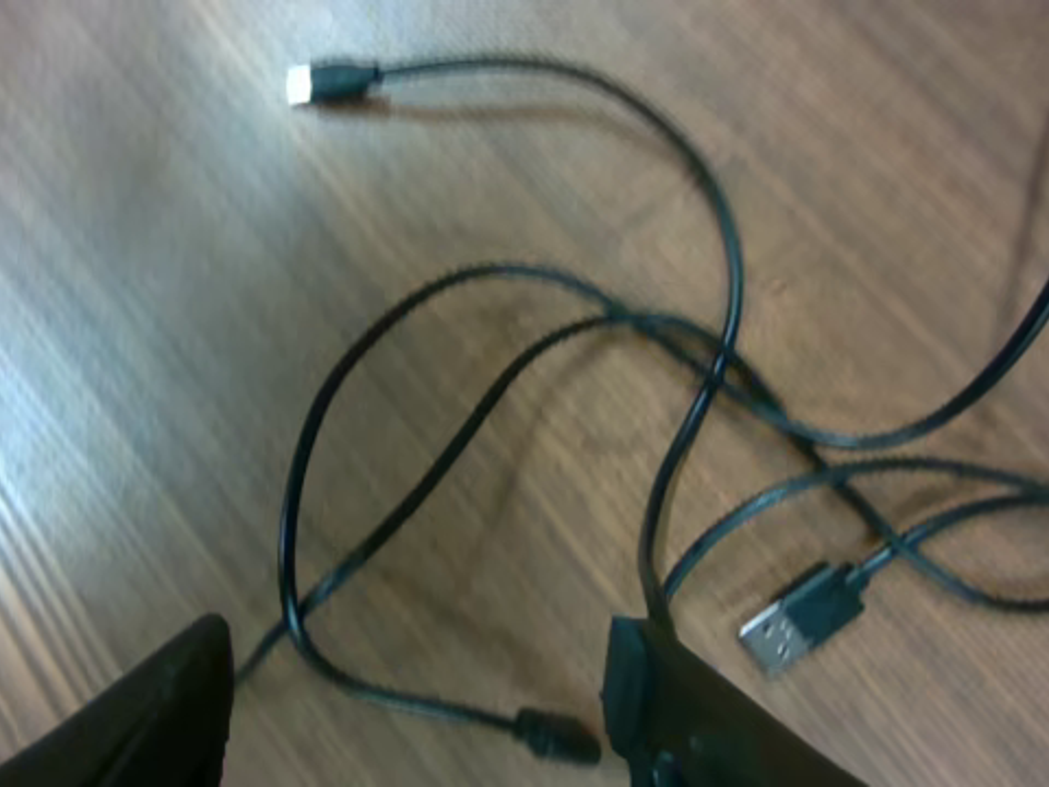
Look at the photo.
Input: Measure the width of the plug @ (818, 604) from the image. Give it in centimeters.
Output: 1.6 cm
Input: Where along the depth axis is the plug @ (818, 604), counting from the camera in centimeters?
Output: 17.7 cm
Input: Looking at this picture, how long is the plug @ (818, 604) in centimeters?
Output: 3.4 cm
